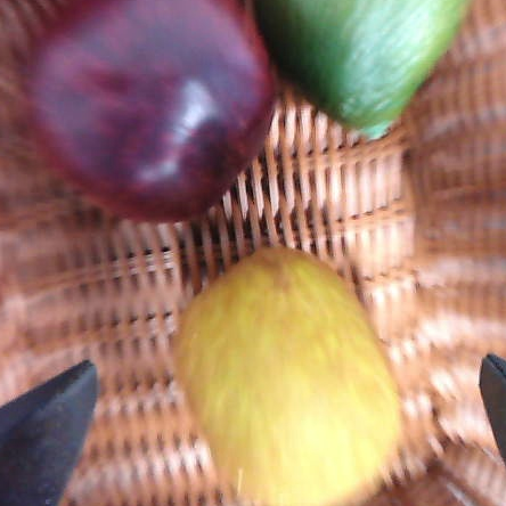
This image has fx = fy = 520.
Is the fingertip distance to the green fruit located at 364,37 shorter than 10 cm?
Yes

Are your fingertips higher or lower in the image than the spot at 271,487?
The fingertips are higher in the image.

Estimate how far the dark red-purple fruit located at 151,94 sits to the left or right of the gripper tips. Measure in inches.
Something like 1.2 in to the left.

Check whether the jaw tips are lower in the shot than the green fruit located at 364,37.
Yes.

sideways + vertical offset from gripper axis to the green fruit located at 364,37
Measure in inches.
It's 0.6 in to the right and 2.9 in up.

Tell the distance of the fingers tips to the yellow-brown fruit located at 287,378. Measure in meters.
Around 0.003 m to the yellow-brown fruit located at 287,378.

